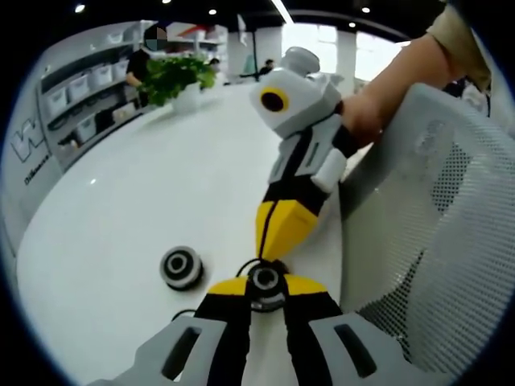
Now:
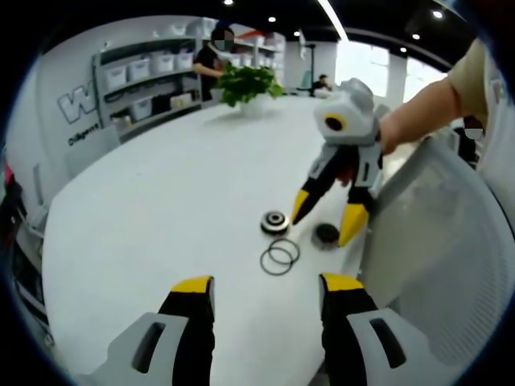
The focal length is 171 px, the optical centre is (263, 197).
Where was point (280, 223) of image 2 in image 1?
[187, 270]
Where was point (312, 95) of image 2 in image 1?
[257, 80]
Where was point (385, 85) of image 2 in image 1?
[335, 62]
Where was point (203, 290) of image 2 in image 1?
on the gripper
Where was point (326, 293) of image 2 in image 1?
on the gripper
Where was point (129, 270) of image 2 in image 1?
out of view
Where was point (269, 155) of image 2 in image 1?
[192, 154]
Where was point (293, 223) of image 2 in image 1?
[200, 275]
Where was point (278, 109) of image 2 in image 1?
[215, 99]
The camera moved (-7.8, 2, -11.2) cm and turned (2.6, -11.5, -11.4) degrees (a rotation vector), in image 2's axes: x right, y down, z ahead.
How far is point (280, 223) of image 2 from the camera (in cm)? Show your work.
Same point in image 1: (187, 270)
Lens distortion: too large to triangulate
Depth ~ 25.2 cm
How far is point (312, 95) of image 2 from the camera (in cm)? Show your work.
Same point in image 1: (257, 80)
Lens distortion: too large to triangulate
Depth ~ 186.1 cm
